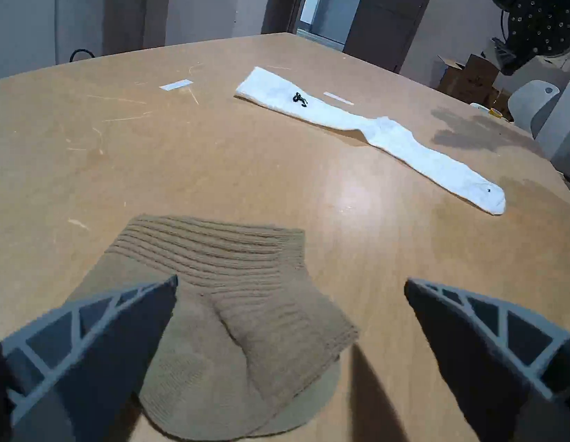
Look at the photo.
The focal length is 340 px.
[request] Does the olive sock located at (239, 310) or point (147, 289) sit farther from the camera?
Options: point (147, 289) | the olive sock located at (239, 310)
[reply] the olive sock located at (239, 310)
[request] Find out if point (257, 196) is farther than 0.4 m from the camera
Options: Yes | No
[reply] No
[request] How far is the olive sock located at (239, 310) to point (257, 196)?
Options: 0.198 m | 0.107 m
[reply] 0.107 m
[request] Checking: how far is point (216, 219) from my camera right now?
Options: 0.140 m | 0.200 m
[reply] 0.200 m
